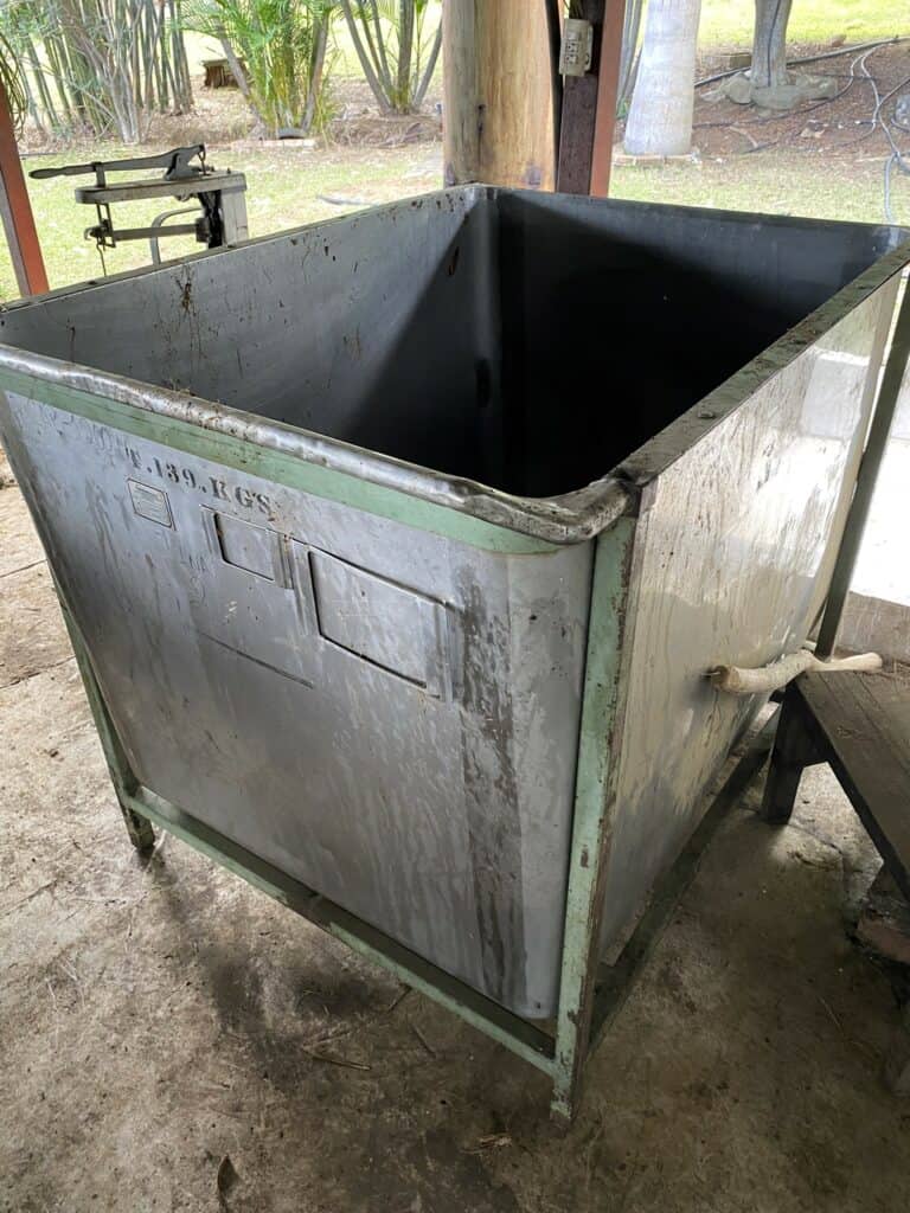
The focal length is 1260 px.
> distance camera the white pipe at pixel (784,672)
approx. 241 centimetres
> I'm curious how wide the metal frame leg at pixel (590,814) is.
approx. 5 centimetres
> Jaw opening for the white pipe at pixel (784,672)?
approx. 5 centimetres
> What's the spatial distance between the white pipe at pixel (784,672) and the metal frame leg at pixel (590,814)?
approx. 77 centimetres
